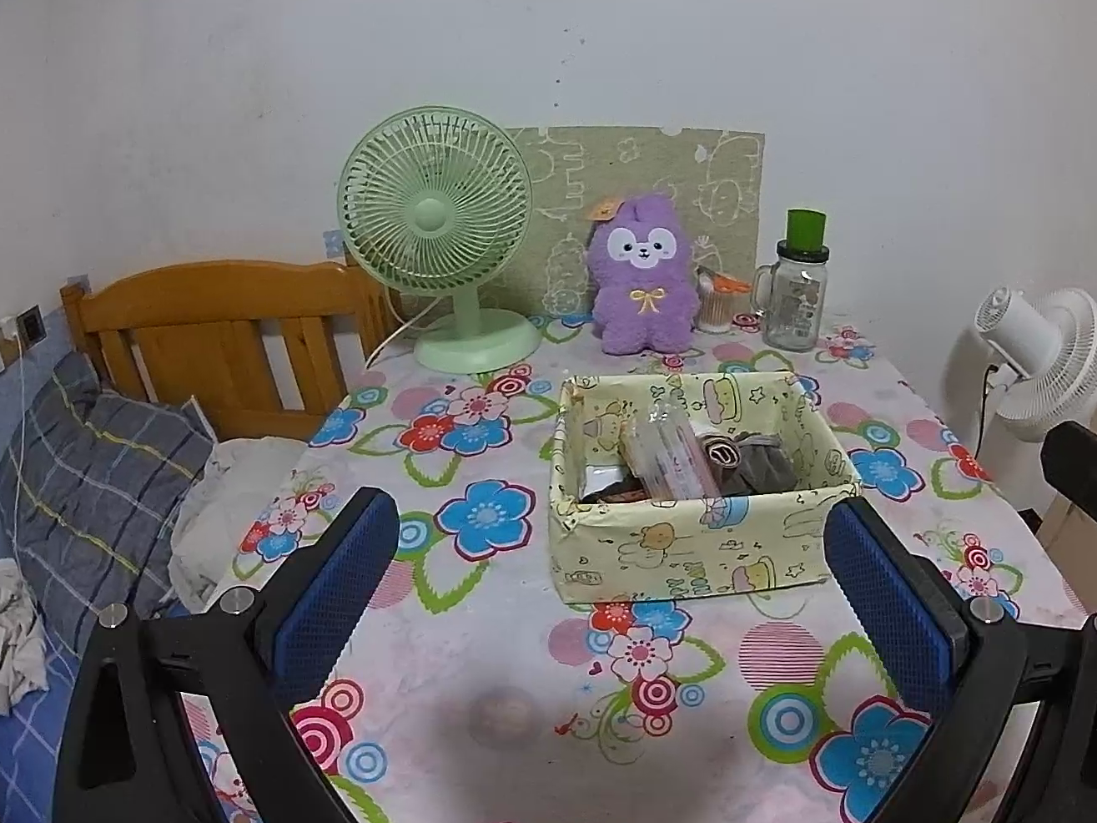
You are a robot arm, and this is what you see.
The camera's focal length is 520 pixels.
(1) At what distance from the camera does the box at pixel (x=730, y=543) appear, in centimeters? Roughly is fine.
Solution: 29 cm.
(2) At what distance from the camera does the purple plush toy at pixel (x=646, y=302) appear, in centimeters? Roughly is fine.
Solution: 64 cm.
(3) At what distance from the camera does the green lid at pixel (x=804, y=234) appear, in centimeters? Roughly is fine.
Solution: 61 cm.
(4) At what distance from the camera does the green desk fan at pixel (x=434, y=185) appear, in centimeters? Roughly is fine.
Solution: 48 cm.
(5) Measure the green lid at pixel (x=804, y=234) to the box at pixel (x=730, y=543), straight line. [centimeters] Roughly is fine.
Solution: 44 cm.
